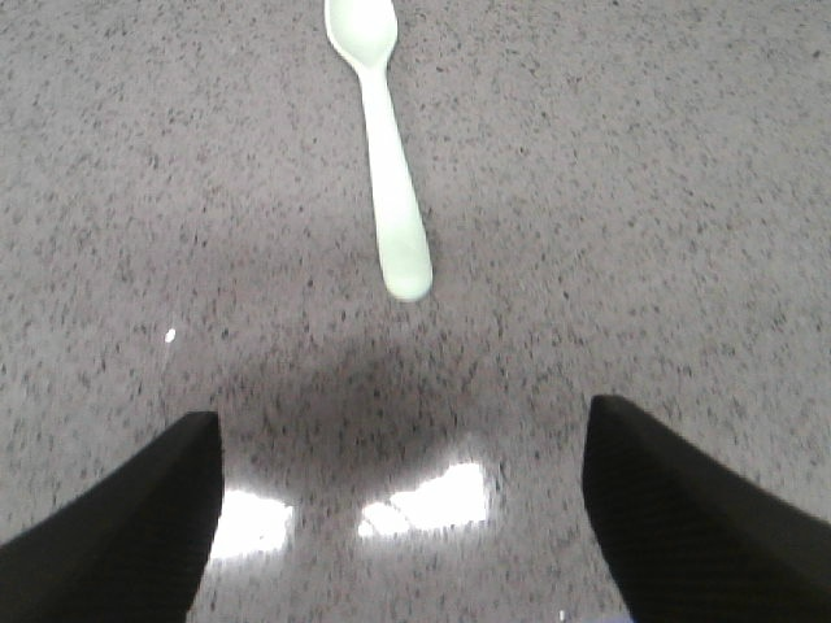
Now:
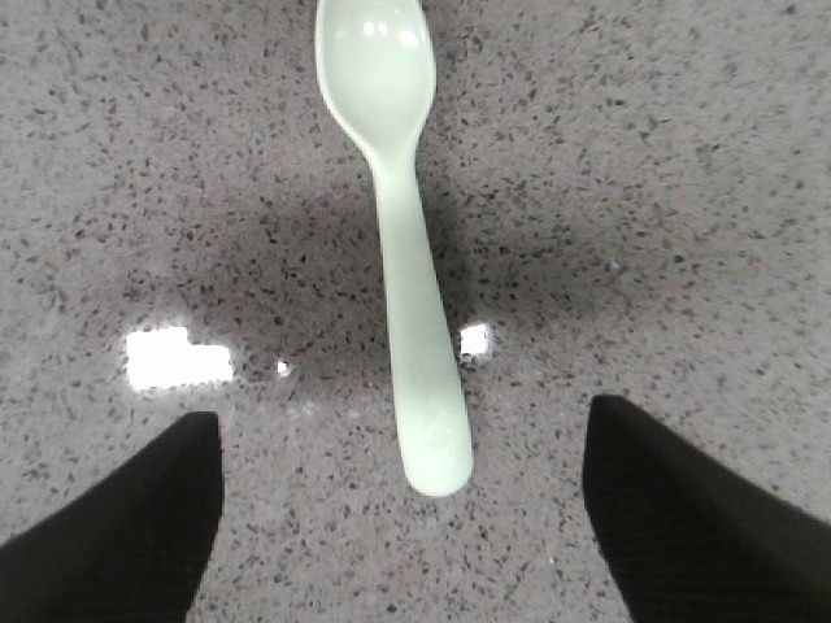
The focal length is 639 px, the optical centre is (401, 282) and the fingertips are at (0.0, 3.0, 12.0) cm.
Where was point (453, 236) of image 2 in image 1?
[414, 129]
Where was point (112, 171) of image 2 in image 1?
[196, 84]
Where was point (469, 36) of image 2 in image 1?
[418, 13]
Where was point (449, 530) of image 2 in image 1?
[418, 332]
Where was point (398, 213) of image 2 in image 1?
[376, 102]
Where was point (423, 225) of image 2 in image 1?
[393, 113]
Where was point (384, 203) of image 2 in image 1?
[367, 96]
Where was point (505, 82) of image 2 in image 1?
[442, 39]
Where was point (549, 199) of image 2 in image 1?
[475, 107]
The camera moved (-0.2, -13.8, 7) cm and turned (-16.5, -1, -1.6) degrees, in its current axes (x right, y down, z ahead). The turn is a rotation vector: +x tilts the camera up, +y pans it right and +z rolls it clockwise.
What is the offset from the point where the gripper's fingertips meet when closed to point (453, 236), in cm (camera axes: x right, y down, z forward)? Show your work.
Match in image 1: (414, 129)
Lens distortion: small
Corrected for the turn = (414, 129) rotated by (16.5, 1, 1.6) degrees = (435, -86)
Shift in y = -86 - 236 = -322 px
Pixels from centre = -86 - 282 = -368 px
Depth = (focal length * move down - pixels from centre * move ahead) / shift = (639 * (-13.8) - (-368) * 7) / (-322) = (-8818.2 - (-2576)) / (-322) = -6242.2 / (-322) = 19.4 cm
Right of the camera = (x - centre x) * depth / focal length = (453 - 401) * 19.4 / 639 = 1.6 cm
Down from the camera = (y - centre y) * depth / focal length = (236 - 282) * 19.4 / 639 = -1.4 cm
Offset = (right, down, depth) - fingertips = (1.6, -1.4, 19.4) - (0.0, 3.0, 12.0) = (1.6, -4.4, 7.4) cm
Would the fingertips close on that exact spot? no
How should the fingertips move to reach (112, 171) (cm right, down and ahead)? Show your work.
Match in image 1: (196, 84)
Lens distortion: small
Corrected for the turn = (196, 84) rotated by (16.5, 1, 1.6) degrees = (188, -149)
Shift in y = -149 - 171 = -320 px
Pixels from centre = -149 - 282 = -431 px
Depth = (focal length * move down - pixels from centre * move ahead) / shift = (639 * (-13.8) - (-431) * 7) / (-320) = (-8818.2 - (-3017)) / (-320) = -5801.2 / (-320) = 18.1 cm
Right of the camera = (x - centre x) * depth / focal length = (112 - 401) * 18.1 / 639 = -8.2 cm
Down from the camera = (y - centre y) * depth / focal length = (171 - 282) * 18.1 / 639 = -3.1 cm
Offset = (right, down, depth) - fingertips = (-8.2, -3.1, 18.1) - (0.0, 3.0, 12.0) = (-8.2, -6.1, 6.1) cm
Would the fingertips close on that exact spot? no
